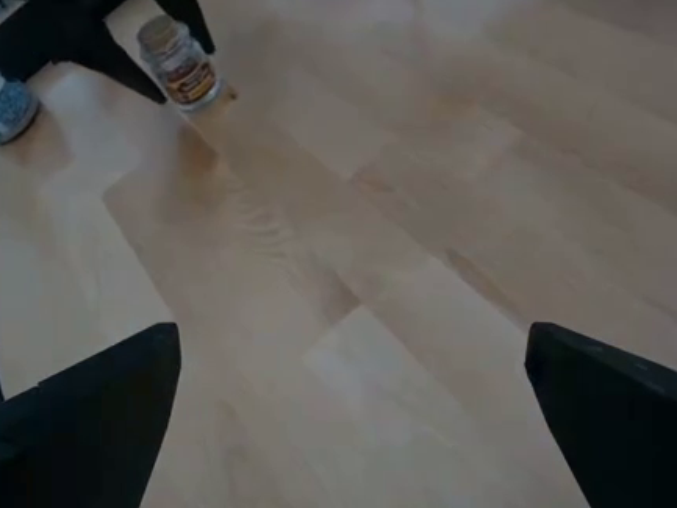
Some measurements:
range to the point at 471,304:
246 millimeters
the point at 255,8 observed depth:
428 millimeters
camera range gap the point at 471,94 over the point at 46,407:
245 millimeters
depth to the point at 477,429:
219 millimeters
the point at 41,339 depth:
319 millimeters
